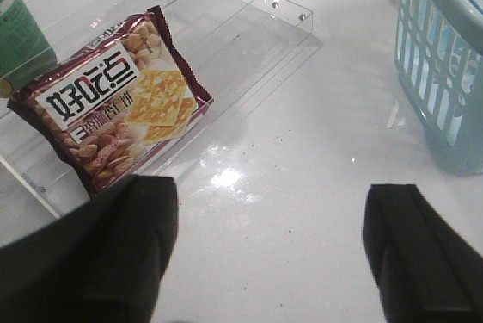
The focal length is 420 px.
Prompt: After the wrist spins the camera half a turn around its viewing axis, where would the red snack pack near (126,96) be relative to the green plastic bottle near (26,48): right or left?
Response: Left.

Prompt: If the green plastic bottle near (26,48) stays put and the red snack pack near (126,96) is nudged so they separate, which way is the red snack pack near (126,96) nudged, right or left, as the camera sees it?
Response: Right.

